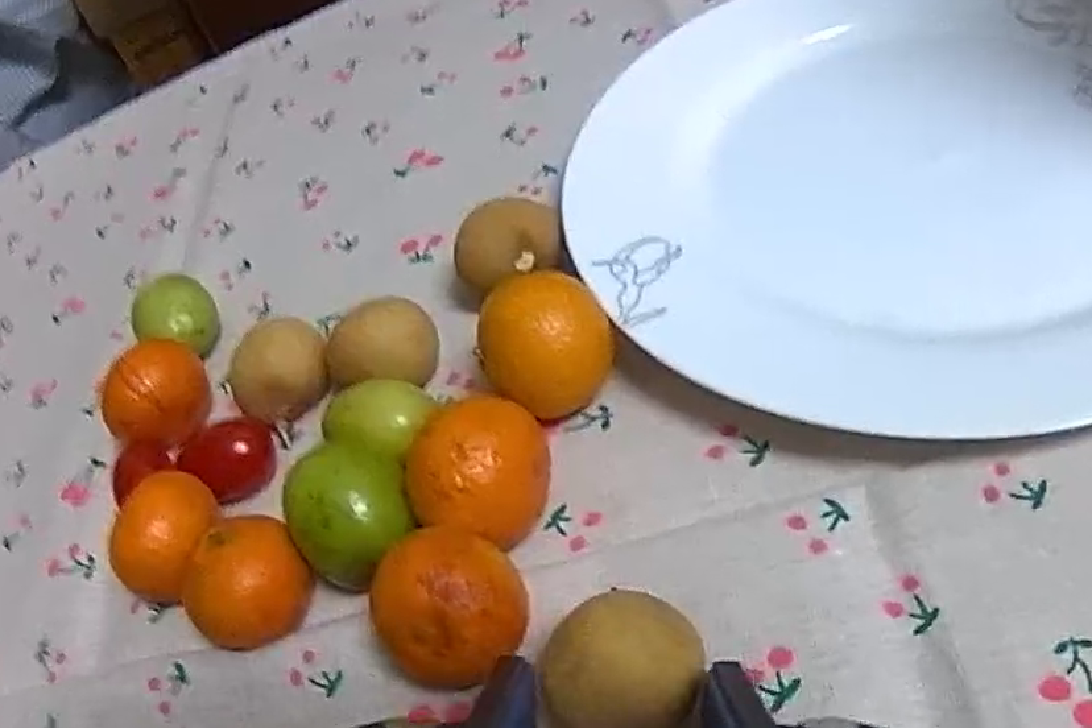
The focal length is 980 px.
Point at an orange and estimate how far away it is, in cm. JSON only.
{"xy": [447, 598], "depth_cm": 18.0}
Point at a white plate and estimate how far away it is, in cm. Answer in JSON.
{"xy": [909, 198], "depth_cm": 24.1}
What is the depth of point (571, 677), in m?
0.169
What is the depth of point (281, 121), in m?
0.369
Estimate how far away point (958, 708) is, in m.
0.164
